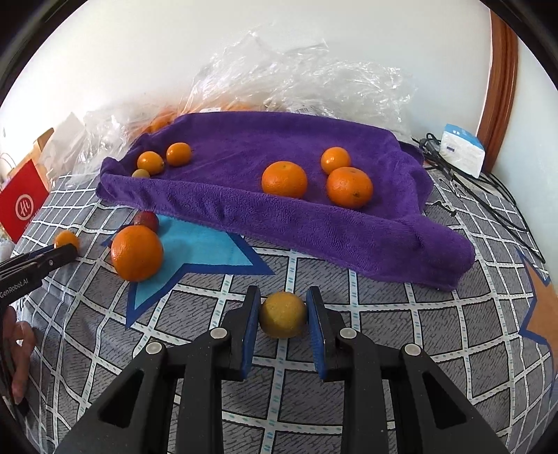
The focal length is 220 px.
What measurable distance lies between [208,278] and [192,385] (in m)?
0.098

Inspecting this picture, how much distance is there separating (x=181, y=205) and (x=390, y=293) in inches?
6.93

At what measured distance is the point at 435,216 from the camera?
17.7cm

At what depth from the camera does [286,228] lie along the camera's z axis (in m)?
0.147

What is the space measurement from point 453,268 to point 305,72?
38.6 centimetres

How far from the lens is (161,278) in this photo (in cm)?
14.1

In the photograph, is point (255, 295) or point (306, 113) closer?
point (255, 295)

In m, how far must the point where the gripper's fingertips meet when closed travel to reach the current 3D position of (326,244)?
0.045

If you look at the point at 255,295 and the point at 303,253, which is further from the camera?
the point at 303,253

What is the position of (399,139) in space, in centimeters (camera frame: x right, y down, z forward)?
(20.0, -17.0, 30.3)

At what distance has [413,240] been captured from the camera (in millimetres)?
120

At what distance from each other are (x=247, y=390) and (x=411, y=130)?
531 mm

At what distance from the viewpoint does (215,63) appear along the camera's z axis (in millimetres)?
299

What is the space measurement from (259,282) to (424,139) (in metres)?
0.407

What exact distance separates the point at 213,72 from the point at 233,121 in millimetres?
159

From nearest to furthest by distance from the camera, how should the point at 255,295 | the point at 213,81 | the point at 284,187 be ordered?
the point at 255,295
the point at 284,187
the point at 213,81

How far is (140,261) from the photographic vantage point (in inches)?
5.02

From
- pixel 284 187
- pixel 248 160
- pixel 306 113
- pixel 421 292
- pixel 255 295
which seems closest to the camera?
pixel 255 295

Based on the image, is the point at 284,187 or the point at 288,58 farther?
the point at 288,58

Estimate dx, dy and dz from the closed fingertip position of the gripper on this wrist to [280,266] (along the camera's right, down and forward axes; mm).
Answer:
(-3, -16, 20)

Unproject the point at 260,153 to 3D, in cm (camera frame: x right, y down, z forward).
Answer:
(-2.8, -10.4, 25.2)

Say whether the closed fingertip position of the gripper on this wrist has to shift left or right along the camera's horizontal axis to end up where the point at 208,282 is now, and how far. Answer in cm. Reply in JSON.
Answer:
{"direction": "left", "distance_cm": 5.3}

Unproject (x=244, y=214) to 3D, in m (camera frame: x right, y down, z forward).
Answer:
(-0.028, -0.017, 0.152)

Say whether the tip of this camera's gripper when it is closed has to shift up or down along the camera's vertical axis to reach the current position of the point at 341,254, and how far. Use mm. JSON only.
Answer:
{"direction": "up", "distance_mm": 25}

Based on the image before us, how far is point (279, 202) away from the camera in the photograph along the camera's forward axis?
138 mm

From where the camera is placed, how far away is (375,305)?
0.125 metres

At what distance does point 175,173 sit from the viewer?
0.749 ft
